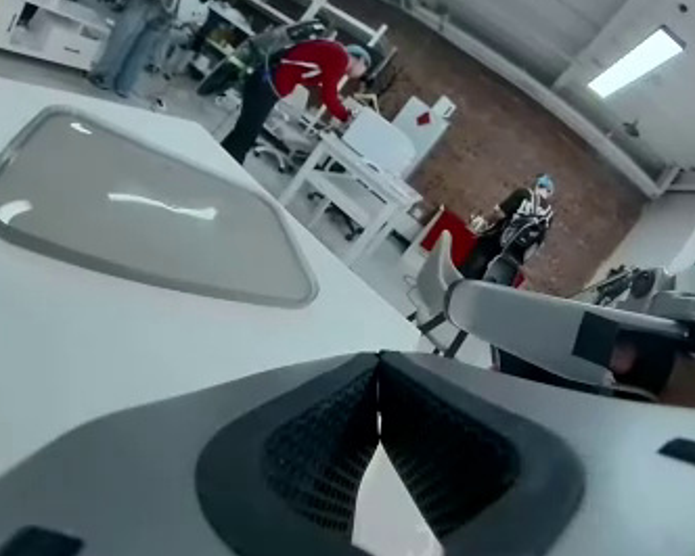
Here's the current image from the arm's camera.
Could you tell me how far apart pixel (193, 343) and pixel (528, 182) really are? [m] Around 3.98 m, point to point.
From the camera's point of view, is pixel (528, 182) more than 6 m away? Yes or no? no
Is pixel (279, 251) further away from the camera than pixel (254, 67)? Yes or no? no
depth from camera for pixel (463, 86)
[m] Close to 3.15 m.
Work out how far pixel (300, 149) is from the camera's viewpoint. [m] Around 3.04 m.
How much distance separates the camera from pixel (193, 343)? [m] The depth is 0.25 m.
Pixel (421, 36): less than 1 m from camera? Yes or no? no
